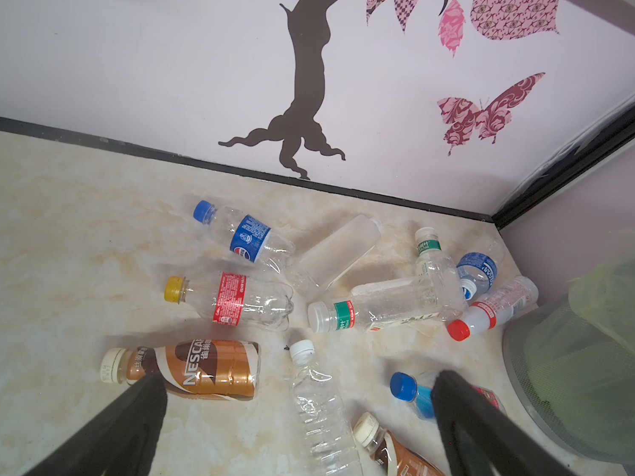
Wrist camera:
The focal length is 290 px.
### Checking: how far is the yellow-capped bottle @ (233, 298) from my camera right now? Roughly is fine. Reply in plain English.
34 centimeters.

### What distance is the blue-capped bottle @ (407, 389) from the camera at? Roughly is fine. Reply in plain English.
It's about 39 centimeters away.

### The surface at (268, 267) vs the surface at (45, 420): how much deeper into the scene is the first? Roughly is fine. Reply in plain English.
That's about 15 centimeters.

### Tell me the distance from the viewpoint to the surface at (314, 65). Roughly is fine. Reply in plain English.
Maybe 44 centimeters.

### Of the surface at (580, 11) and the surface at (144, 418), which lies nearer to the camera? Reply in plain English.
the surface at (144, 418)

